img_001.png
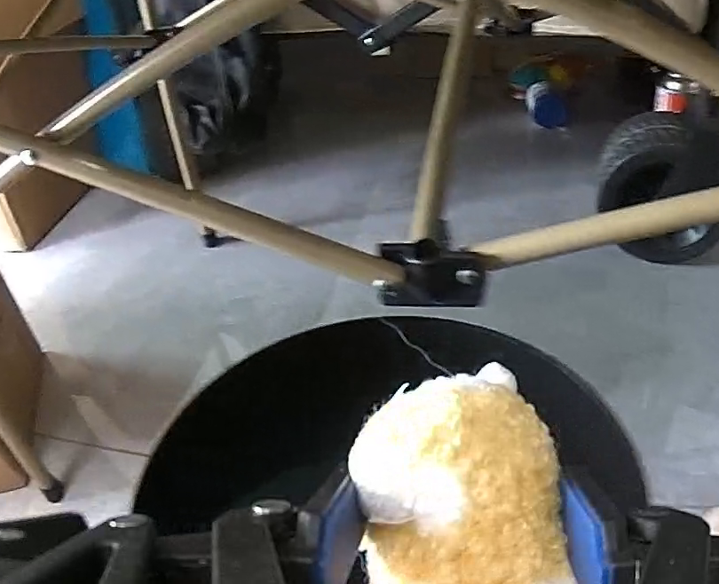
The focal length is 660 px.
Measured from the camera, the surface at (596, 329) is 0.694 metres away.
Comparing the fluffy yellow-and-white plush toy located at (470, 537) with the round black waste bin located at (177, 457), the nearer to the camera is the fluffy yellow-and-white plush toy.
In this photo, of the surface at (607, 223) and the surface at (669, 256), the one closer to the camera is the surface at (607, 223).
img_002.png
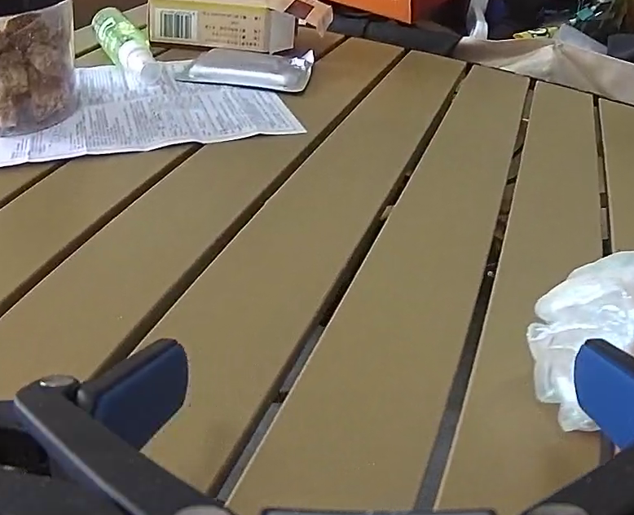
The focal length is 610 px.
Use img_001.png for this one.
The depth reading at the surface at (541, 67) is 1.134 metres.
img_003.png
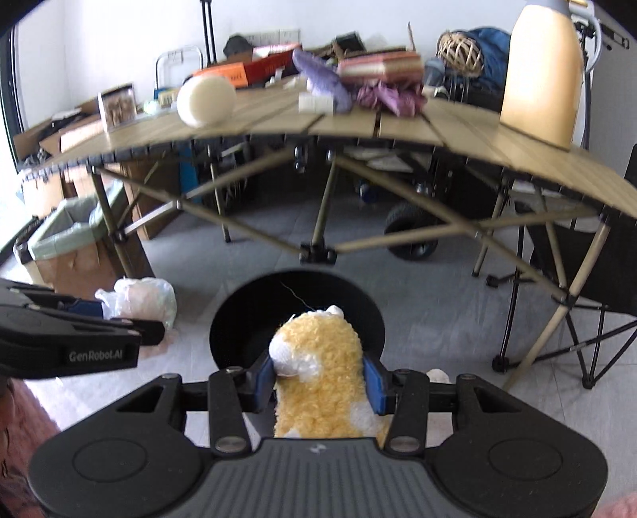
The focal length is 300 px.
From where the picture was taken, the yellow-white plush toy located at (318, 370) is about 0.126 metres away.
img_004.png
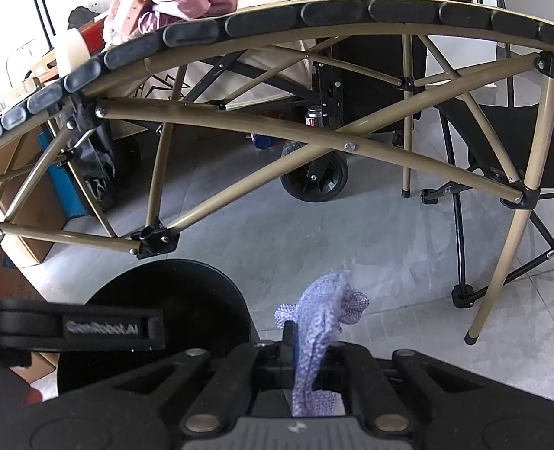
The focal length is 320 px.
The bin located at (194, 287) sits 0.363 metres from the camera.
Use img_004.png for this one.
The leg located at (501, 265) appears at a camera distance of 0.338 metres.
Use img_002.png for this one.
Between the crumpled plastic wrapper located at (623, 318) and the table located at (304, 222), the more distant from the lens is the table.
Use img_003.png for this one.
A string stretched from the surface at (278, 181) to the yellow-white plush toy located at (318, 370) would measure 1.371 metres.
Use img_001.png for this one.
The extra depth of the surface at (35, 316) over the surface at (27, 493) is 0.238 metres.
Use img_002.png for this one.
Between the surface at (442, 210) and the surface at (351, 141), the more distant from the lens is the surface at (351, 141).
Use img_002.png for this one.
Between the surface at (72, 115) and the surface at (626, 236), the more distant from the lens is the surface at (72, 115).
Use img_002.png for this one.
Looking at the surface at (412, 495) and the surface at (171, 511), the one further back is the surface at (412, 495).
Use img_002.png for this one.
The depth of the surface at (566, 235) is 0.312 metres.
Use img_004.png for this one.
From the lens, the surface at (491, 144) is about 0.318 metres away.
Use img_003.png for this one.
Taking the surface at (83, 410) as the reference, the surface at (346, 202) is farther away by 0.689 metres.
